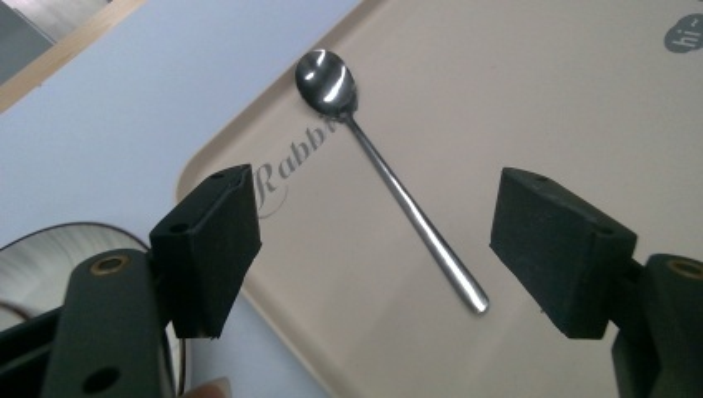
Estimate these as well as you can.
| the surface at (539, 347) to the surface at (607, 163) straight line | 9.7 cm |
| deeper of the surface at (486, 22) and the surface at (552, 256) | The surface at (486, 22) |
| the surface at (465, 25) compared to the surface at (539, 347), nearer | The surface at (539, 347) |
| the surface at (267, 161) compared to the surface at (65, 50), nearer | The surface at (267, 161) |
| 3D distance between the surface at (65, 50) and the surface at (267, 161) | 34.7 cm |
